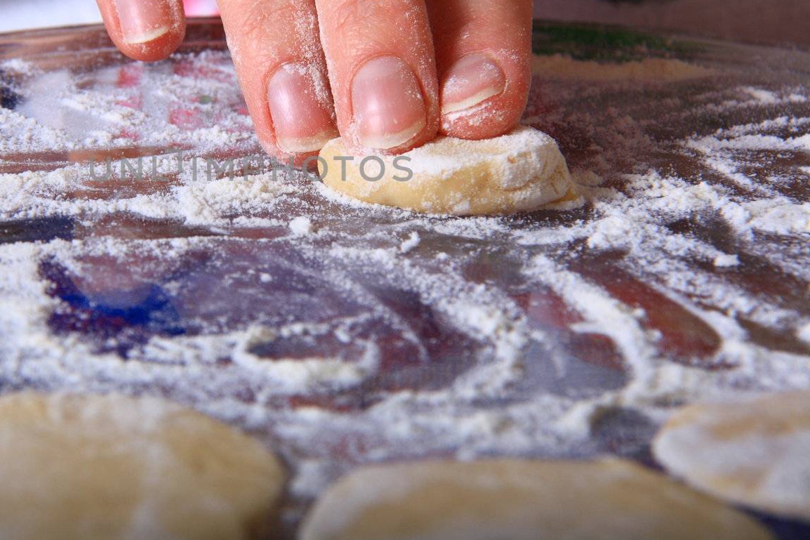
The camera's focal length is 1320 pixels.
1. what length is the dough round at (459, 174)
4.3 centimetres
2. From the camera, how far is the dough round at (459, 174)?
22.6 centimetres
